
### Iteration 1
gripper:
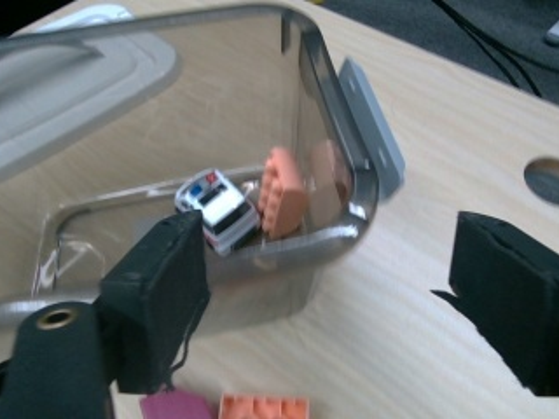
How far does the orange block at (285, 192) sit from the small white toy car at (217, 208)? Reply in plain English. In the real scene, the small white toy car at (217, 208) and the orange block at (285, 192) are separated by 46 millimetres, point to point.
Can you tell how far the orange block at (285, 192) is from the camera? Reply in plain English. Along the camera's viewing axis, the orange block at (285, 192) is 236 millimetres out.
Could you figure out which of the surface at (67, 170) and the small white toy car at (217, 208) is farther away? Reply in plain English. Comparing the small white toy car at (217, 208) and the surface at (67, 170), the more distant object is the surface at (67, 170).
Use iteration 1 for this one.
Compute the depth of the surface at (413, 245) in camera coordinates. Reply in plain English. The range from the camera to the surface at (413, 245) is 270 millimetres.

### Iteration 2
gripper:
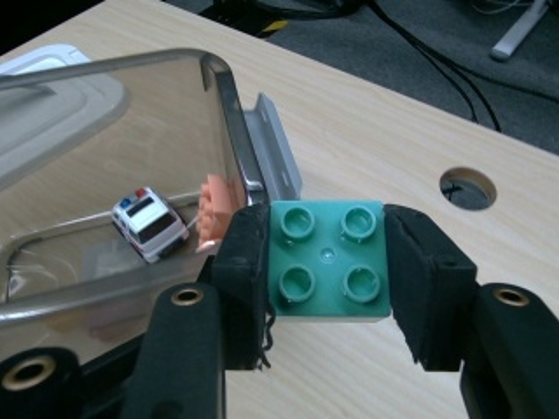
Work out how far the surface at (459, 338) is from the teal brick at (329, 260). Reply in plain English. Taking depth into account, the surface at (459, 338) and the teal brick at (329, 260) are 35 millimetres apart.
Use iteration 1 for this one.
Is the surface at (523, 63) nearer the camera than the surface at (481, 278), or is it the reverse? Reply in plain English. The surface at (523, 63) and the surface at (481, 278) differ in depth, and the closer of them is the surface at (481, 278).
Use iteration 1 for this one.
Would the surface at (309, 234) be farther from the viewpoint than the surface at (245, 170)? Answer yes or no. no

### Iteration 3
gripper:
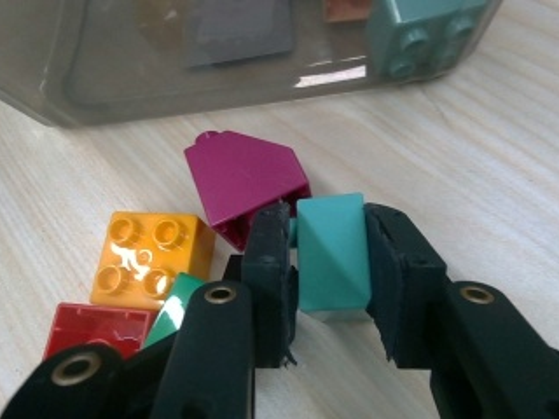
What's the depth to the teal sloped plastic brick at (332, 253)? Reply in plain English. The camera is separated from the teal sloped plastic brick at (332, 253) by 93 millimetres.
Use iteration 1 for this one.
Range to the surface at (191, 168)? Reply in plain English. Along the camera's viewing axis, the surface at (191, 168) is 320 millimetres out.

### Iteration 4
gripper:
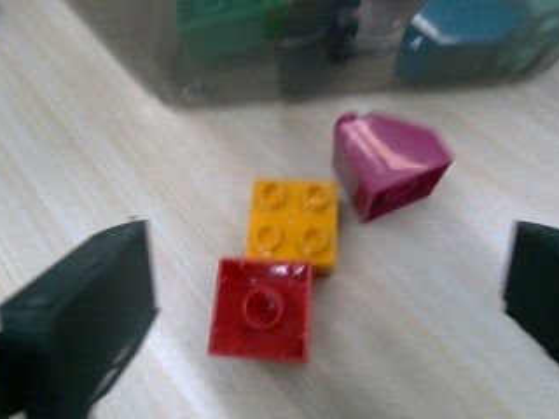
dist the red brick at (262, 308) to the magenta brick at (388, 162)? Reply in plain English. Going straight from the red brick at (262, 308) to the magenta brick at (388, 162) covers 65 millimetres.
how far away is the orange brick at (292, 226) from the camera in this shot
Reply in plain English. As far as I can tell, the orange brick at (292, 226) is 136 millimetres from the camera.
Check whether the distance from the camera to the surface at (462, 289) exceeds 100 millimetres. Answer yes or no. yes
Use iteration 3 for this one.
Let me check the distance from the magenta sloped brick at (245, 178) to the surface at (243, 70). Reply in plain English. The surface at (243, 70) lies at a distance from the magenta sloped brick at (245, 178) of about 72 millimetres.
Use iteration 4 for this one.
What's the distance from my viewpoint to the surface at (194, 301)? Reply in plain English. Seen from the camera, the surface at (194, 301) lies at a depth of 150 millimetres.
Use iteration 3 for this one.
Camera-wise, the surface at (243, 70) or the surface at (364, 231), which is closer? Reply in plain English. Depth-wise, of the surface at (243, 70) and the surface at (364, 231), the nearer is the surface at (364, 231).
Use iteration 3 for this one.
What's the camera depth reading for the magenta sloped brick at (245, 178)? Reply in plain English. The camera is separated from the magenta sloped brick at (245, 178) by 114 millimetres.
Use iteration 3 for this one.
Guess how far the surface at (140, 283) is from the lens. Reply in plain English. The surface at (140, 283) lies at roughly 121 millimetres from the camera.
